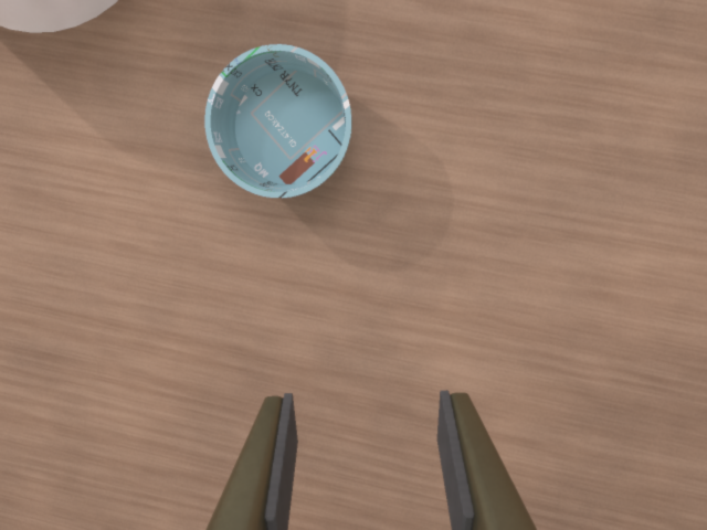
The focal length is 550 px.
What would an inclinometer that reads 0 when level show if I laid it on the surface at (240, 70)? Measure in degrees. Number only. 82
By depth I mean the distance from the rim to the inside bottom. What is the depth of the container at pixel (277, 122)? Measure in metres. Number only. 0.018
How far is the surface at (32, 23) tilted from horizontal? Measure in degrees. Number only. 90
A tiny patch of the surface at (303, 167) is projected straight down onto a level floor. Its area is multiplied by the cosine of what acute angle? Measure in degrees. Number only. 0
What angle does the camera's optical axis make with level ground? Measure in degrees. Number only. 80
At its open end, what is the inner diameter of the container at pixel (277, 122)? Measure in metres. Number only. 0.047
